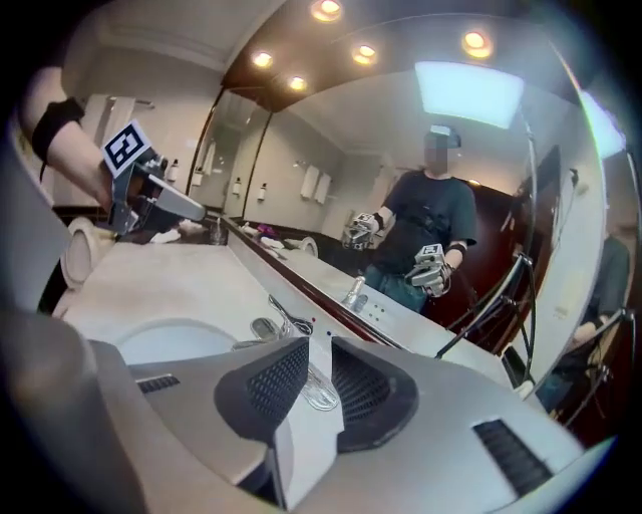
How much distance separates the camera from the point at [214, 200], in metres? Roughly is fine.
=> I'd say 1.13 metres.
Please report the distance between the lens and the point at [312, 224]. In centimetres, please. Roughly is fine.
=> It's roughly 196 centimetres from the lens.
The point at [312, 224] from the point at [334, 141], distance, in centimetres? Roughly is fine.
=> They're about 113 centimetres apart.
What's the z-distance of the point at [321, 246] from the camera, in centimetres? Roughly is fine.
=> The depth is 211 centimetres.
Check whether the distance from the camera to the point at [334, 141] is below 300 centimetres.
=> yes
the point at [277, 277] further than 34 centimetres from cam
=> yes
